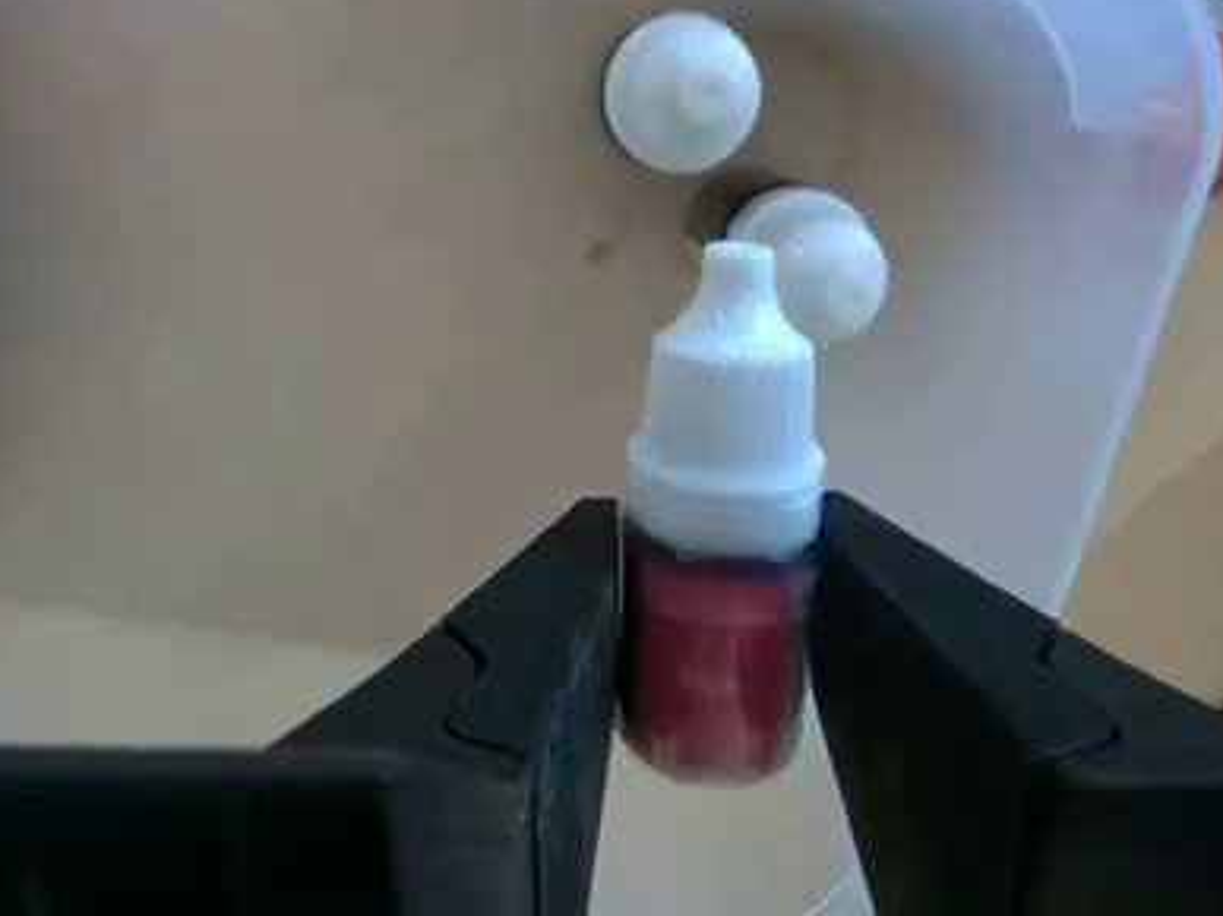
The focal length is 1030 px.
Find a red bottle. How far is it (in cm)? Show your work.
Position in the image: (718, 633)
Endpoints: (697, 780), (746, 245)
Size in pixels = √((746 − 697)² + (780 − 245)²) = 537 px
True size ≈ 4.8 cm
Depth = focal length × true size ÷ size in pixels = 1030 × 4.8 ÷ 537 = 9.2 cm
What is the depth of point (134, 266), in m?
0.152
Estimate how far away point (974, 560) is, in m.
0.176
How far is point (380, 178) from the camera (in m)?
0.151
